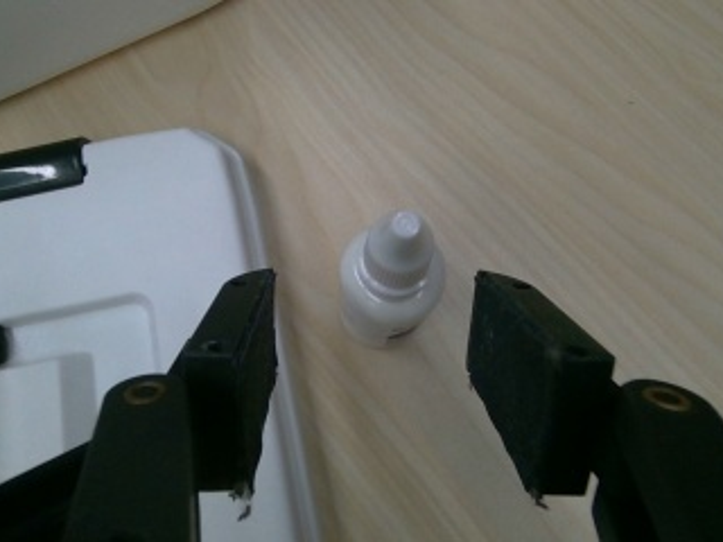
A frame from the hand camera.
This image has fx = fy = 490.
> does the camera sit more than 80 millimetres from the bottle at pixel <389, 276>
Yes.
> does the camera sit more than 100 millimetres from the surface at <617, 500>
No.
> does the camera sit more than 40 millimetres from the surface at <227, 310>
Yes.
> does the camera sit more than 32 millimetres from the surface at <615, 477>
Yes.
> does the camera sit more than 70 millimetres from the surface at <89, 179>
Yes.
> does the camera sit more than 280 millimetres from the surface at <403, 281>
No.
